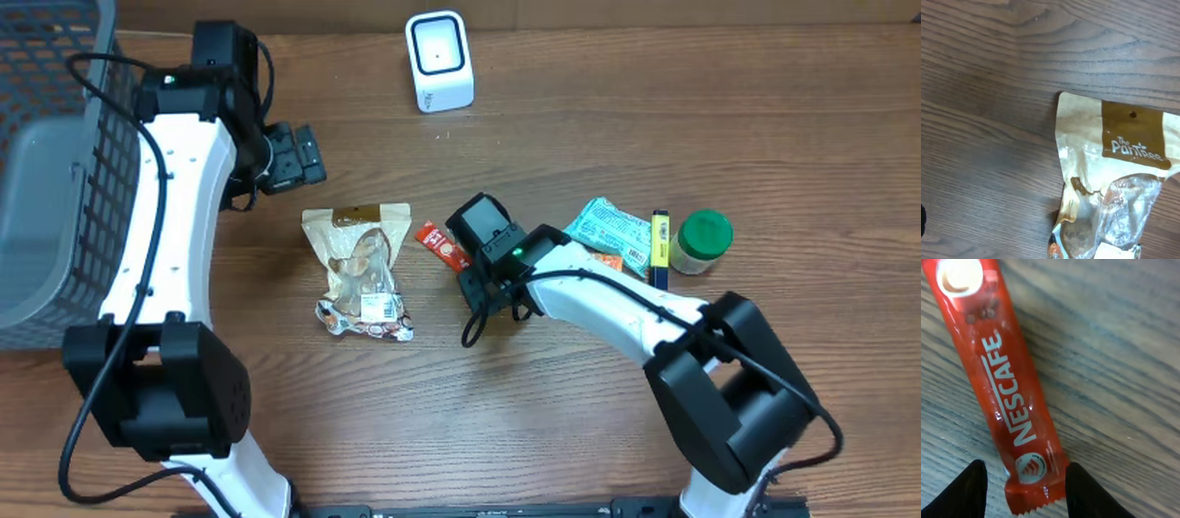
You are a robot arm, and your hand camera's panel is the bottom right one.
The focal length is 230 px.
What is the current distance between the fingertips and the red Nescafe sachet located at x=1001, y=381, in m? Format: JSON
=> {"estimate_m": 0.039}
